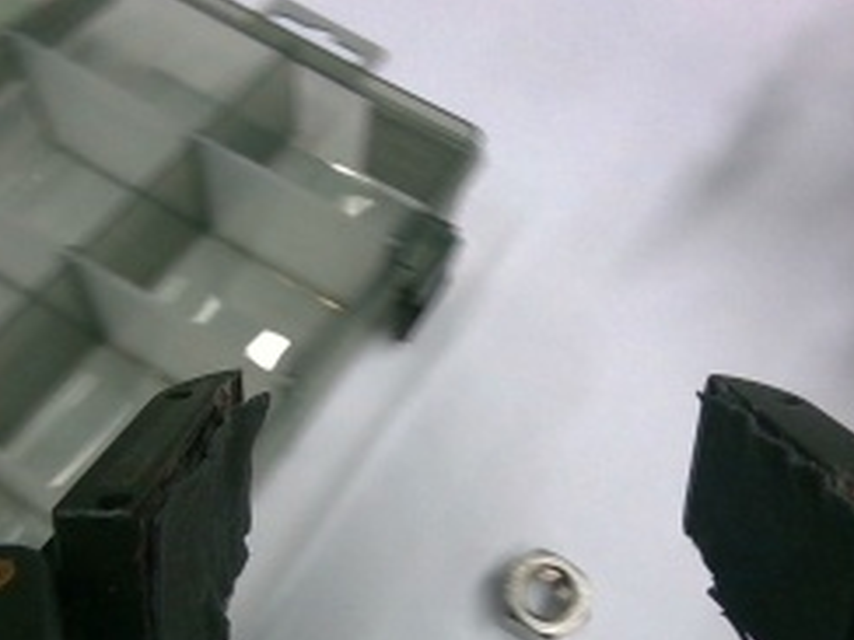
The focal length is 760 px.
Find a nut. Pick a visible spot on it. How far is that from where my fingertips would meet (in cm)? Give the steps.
Where the fingertips would meet: pixel (467, 453), depth ≈ 11.4 cm
Nut: pixel (544, 596), depth ≈ 19.8 cm
Ahead = object depth − fingertip depth = 19.8 − 11.4 = 8.4 cm
Right of the fingertips ≈ 2.7 cm
Down from the fingertips ≈ 4.3 cm
Straight-line distance = √(ahead² + right² + down²) = √(8.4² + 2.7² + 4.3²) = 9.8 cm
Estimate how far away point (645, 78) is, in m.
0.30
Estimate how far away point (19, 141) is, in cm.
24.0
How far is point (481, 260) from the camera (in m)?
0.25
